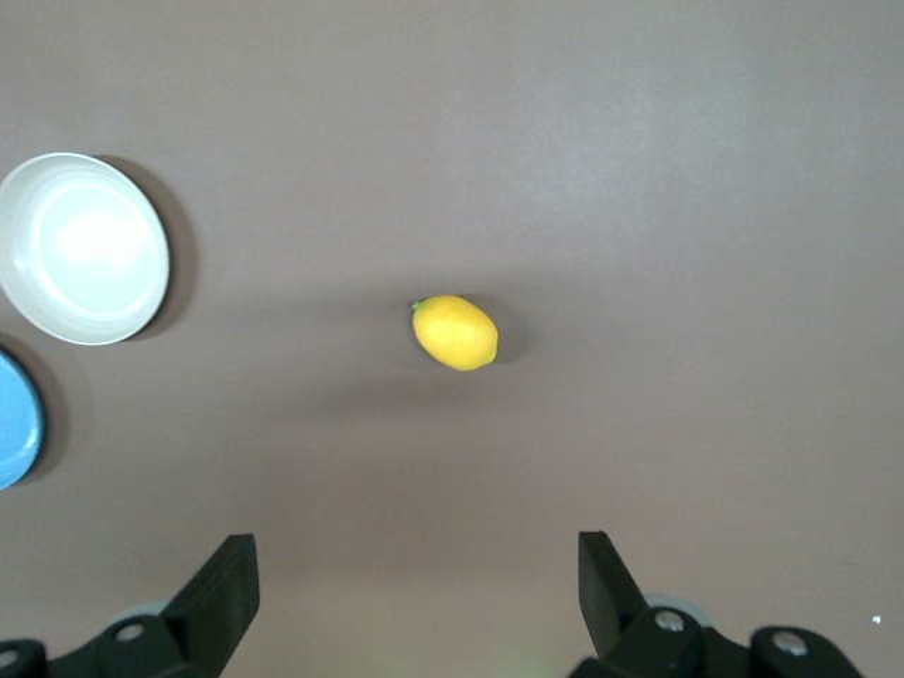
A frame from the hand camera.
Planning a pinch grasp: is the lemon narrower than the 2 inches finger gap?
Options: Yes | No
No
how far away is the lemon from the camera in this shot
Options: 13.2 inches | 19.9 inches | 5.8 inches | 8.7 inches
19.9 inches
